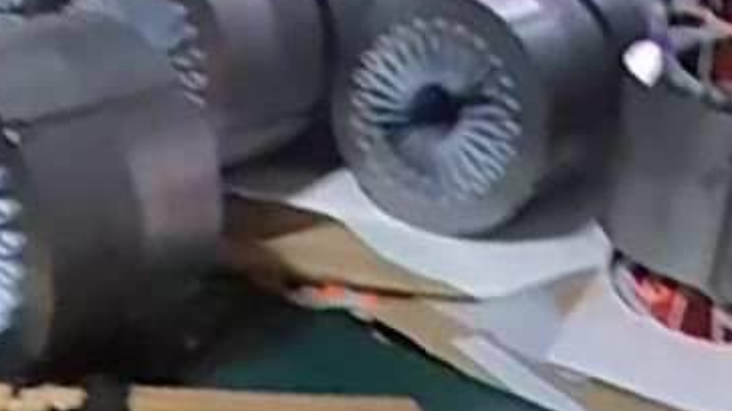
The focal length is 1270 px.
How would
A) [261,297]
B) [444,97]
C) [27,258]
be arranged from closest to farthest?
1. [27,258]
2. [261,297]
3. [444,97]

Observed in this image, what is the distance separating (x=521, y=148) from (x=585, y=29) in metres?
0.090

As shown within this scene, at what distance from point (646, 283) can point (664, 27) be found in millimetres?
150

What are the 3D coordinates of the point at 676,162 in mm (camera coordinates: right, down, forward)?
(173, -24, 708)

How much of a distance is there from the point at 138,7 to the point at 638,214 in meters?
0.322

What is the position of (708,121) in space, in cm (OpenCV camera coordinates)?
(18.1, -4.4, 67.4)

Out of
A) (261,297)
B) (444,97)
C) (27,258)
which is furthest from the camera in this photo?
(444,97)

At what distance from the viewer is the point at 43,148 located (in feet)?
1.689

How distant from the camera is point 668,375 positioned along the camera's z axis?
72.2 centimetres

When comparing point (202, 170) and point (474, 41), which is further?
point (474, 41)

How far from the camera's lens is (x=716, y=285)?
72.0cm

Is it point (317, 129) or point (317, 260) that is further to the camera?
point (317, 129)

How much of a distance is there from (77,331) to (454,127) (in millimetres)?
283

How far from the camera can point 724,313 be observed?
72.9cm

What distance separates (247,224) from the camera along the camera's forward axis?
2.394ft

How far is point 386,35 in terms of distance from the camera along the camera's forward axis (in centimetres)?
80.6

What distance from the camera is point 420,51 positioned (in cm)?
79.3

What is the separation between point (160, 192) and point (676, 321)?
335 millimetres

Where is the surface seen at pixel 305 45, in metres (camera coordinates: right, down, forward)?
(-0.039, -0.102, 0.814)

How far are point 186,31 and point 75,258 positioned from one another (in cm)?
25.4

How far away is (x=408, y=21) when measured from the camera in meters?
0.792

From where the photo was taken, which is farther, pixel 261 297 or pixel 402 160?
pixel 402 160

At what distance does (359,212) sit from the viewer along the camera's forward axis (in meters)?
0.844
